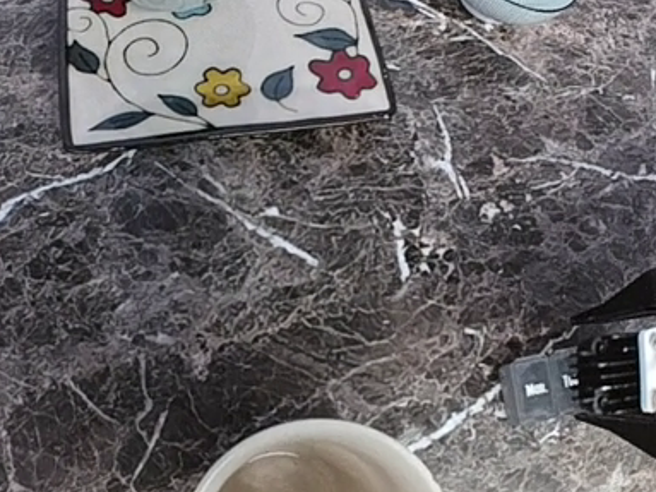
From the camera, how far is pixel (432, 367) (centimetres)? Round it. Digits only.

34

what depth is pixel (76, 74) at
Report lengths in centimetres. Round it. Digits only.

33

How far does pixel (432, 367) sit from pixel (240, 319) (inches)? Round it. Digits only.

5

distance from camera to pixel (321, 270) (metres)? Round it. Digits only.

0.35

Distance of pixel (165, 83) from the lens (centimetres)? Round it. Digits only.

35

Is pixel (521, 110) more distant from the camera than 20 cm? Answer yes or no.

Yes

